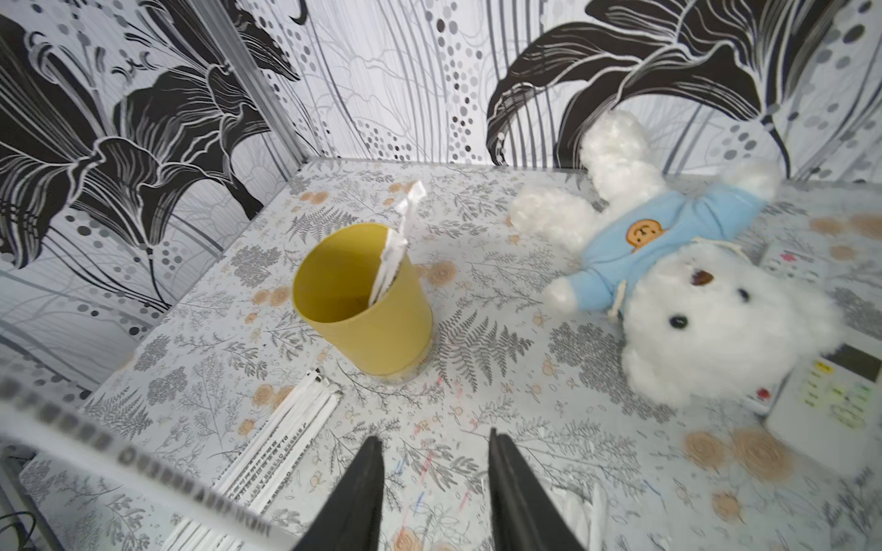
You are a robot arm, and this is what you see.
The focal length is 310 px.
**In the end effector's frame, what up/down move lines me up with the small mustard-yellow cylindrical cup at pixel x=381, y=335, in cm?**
down 8.6 cm

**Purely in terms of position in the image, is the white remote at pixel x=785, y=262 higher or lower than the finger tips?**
higher

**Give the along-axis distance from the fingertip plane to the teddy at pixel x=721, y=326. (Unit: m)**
about 0.139 m

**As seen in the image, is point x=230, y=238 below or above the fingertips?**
above

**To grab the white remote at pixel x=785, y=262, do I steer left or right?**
right

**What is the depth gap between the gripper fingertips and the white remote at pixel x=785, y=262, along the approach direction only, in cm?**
about 23.9 cm

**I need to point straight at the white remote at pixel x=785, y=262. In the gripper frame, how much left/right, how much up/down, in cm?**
right 36.8 cm; down 4.7 cm

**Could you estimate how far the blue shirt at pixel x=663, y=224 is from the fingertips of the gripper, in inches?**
about 12.5 in

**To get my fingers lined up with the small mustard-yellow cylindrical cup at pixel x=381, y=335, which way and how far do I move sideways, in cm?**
left 5.3 cm

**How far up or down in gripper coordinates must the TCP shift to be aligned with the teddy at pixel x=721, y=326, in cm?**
down 5.3 cm

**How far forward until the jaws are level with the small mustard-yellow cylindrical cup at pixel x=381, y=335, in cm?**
about 16.9 cm

